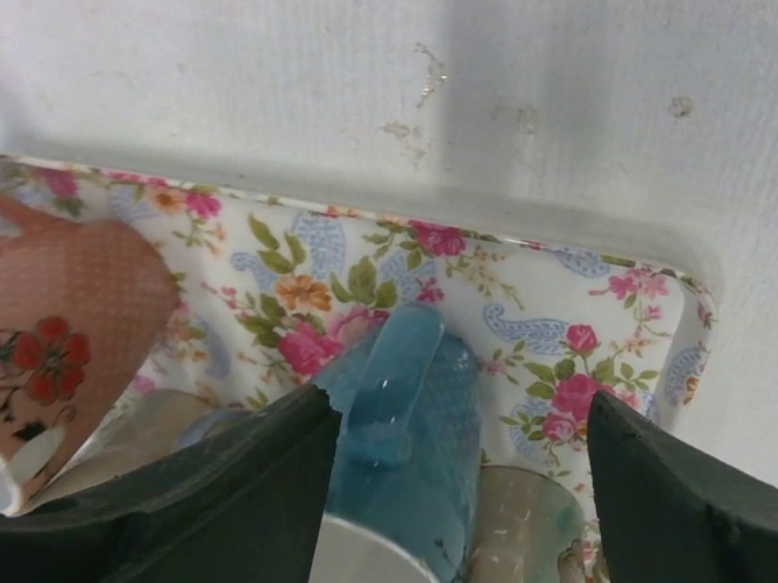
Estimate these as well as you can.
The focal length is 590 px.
> Taking rightward in the camera view as positive, is the sideways position of the salmon-pink cup at x=36, y=313 minus that of the gripper positive or negative?
negative
> Hooking the salmon-pink cup at x=36, y=313 and towing it rightward across the picture would take it which way, toward the centre or away from the centre?
toward the centre
> Does the right side of the frame lie nearer to the floral tray at x=578, y=320 than the left side does?
yes
